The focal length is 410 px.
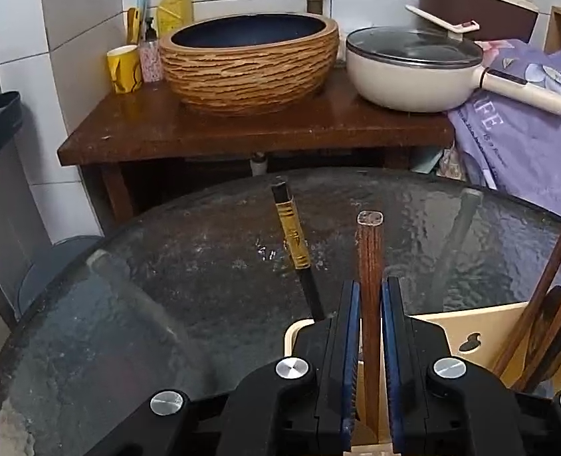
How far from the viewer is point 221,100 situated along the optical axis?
2.370 feet

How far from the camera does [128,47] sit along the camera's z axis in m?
0.913

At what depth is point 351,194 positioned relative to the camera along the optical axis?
55.4 centimetres

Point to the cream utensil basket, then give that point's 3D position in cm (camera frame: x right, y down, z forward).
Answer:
(506,330), at (12.4, 6.1, 20.1)

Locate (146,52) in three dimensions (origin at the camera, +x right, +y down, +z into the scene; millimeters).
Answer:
(-352, -417, 914)

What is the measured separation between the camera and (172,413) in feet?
0.240

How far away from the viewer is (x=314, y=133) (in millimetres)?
710

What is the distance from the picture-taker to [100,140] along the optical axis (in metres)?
0.752

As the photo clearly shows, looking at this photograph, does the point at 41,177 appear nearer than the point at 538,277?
No

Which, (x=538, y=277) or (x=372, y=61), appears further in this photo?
(x=372, y=61)

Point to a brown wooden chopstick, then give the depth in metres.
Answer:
(370, 263), 0.120 metres

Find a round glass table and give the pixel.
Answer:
[141, 303]

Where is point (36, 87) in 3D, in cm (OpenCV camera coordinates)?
(-52.9, -26.6, 71.2)

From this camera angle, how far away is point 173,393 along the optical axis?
0.257 feet

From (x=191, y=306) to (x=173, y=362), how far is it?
0.231 feet

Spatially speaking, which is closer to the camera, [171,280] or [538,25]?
[171,280]

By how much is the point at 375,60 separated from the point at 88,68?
0.659 m

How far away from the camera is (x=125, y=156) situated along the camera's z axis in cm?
74.5

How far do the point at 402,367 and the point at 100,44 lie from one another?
3.428 feet

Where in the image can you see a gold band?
(294, 236)

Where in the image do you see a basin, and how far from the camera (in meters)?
[250, 64], 0.663 meters

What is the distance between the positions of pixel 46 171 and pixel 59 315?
0.558 metres
